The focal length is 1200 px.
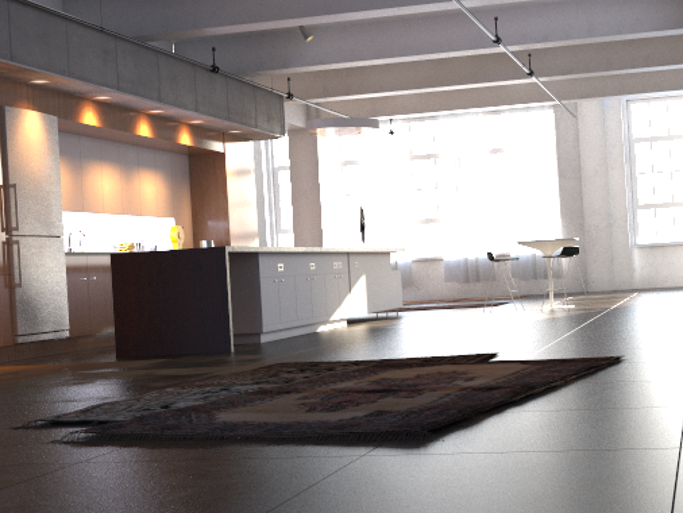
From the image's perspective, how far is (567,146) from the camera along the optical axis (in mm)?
23568

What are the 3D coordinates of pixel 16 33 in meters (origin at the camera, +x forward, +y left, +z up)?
(11.11, 2.93, 2.03)

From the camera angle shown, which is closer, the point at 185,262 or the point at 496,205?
the point at 185,262

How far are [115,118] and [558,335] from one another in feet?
20.2

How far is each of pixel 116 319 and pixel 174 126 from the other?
4.69 m

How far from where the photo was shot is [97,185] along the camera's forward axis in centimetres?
1451

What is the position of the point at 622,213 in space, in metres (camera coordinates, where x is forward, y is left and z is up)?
(23.25, -5.55, 0.84)

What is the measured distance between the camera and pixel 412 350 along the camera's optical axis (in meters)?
9.57

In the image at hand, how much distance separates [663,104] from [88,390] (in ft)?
58.7

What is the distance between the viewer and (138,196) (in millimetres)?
15496

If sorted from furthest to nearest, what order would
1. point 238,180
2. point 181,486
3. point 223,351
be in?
point 238,180, point 223,351, point 181,486

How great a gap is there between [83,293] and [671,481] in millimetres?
10279

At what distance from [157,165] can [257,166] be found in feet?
30.4

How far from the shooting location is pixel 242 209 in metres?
17.3

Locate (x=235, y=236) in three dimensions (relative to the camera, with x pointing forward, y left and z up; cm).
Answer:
(1704, 148, 28)

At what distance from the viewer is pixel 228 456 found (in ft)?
14.5

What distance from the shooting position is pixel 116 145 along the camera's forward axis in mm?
15031

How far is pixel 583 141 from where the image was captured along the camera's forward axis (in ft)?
76.6

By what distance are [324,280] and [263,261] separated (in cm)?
194

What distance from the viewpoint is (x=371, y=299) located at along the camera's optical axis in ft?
52.0

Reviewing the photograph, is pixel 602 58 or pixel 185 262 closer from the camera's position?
pixel 185 262

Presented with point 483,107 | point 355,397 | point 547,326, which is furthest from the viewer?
point 483,107

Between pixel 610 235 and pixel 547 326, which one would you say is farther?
pixel 610 235
